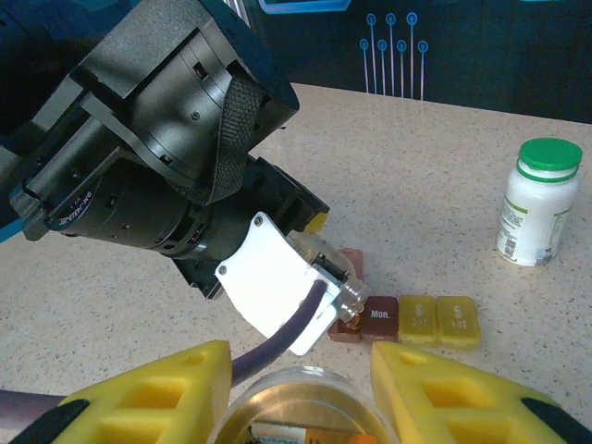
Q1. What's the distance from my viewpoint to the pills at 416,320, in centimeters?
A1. 28.3 cm

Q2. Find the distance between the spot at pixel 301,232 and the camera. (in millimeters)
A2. 262 mm

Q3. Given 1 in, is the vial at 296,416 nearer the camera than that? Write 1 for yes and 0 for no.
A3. 0

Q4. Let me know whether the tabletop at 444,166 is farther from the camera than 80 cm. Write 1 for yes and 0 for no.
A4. 0

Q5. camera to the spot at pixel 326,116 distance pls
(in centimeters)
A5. 63.9 cm

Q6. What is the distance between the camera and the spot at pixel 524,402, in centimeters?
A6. 6.1 cm

